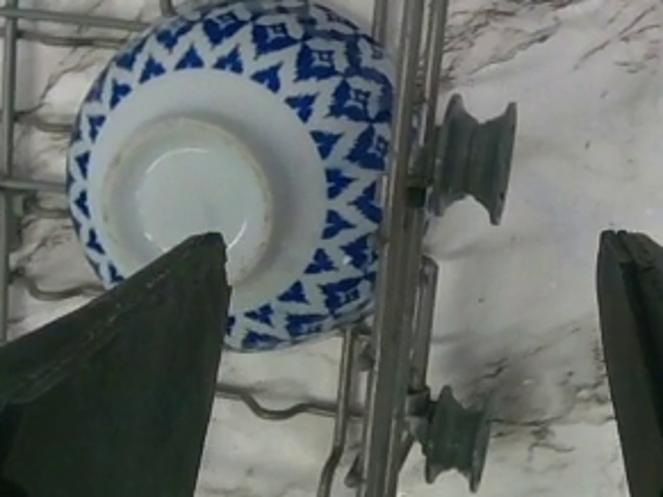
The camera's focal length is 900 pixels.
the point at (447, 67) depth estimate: 282 millimetres
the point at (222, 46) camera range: 242 millimetres
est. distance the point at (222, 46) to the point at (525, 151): 102 millimetres
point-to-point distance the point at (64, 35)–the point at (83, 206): 78 millimetres
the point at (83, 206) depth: 269 millimetres
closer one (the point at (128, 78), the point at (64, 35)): The point at (128, 78)
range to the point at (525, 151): 282 millimetres
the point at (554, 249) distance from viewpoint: 286 millimetres
